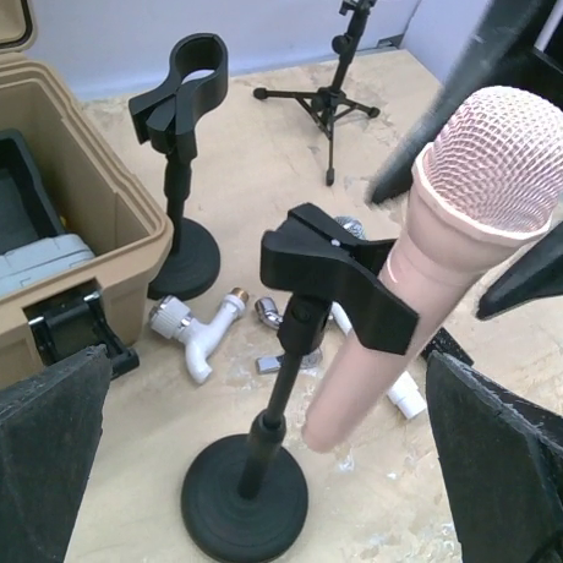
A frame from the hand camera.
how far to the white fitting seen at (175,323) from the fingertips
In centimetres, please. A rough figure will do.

Roughly 38 cm.

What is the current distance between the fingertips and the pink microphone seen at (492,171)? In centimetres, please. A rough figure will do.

Roughly 9 cm.

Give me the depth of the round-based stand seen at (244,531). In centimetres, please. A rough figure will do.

Roughly 44 cm.

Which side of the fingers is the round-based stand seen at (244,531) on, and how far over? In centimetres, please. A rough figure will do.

4 cm left.

